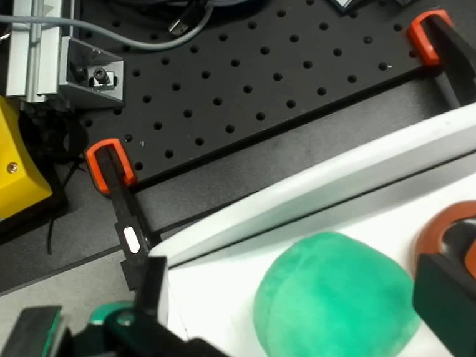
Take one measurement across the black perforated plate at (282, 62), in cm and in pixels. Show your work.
Physical size ≈ 23.0 cm
Opposite edges: (125, 104), (415, 53)
Size in pixels = √((415 − 125)² + (104 − 53)²) = 294 px
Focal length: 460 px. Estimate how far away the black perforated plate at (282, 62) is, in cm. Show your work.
Distance from the camera = focal length × physical size ÷ size in pixels = 460 × 23.0 ÷ 294 = 36.0 cm
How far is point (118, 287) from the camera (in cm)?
108.7
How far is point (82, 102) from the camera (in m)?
0.357
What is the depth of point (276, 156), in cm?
35.9
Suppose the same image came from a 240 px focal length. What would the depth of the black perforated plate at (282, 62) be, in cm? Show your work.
Distance from the camera = focal length × physical size ÷ size in pixels = 240 × 23.0 ÷ 294 = 18.8 cm
